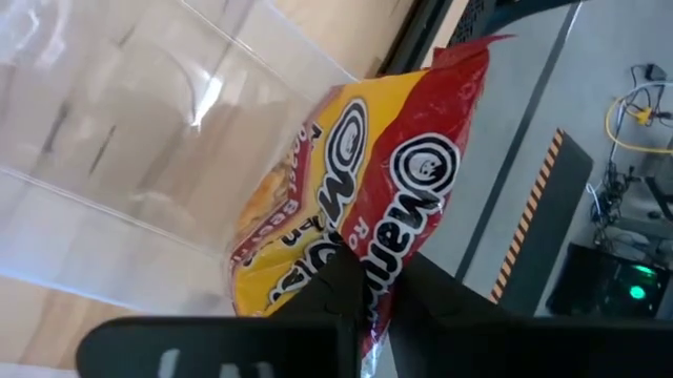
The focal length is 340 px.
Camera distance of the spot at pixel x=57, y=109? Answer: Approx. 165 millimetres.
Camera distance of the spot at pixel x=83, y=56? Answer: Approx. 166 millimetres.
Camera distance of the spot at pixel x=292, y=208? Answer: Approx. 126 millimetres.
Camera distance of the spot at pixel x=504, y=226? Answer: Approx. 1548 millimetres.
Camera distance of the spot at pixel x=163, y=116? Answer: Approx. 188 millimetres.
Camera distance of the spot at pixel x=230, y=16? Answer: Approx. 197 millimetres.
